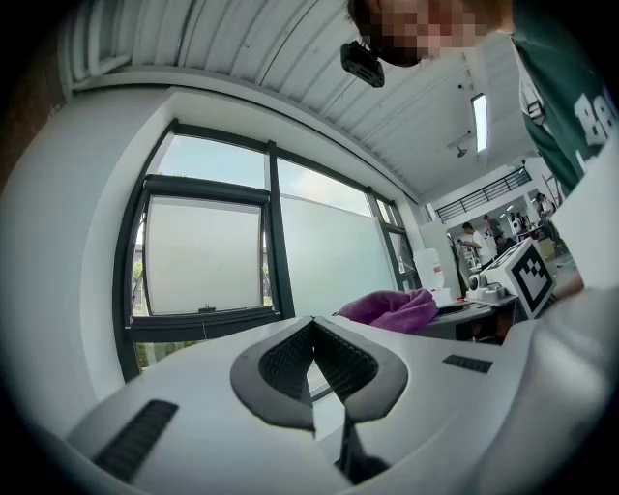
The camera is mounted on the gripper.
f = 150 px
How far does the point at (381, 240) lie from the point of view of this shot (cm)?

201.8 cm.

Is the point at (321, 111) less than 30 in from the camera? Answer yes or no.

No.

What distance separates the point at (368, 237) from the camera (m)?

1.833 m.

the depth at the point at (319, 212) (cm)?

141.7 cm.

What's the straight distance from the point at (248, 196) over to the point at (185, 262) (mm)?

593 mm.

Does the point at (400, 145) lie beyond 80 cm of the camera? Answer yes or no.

Yes.

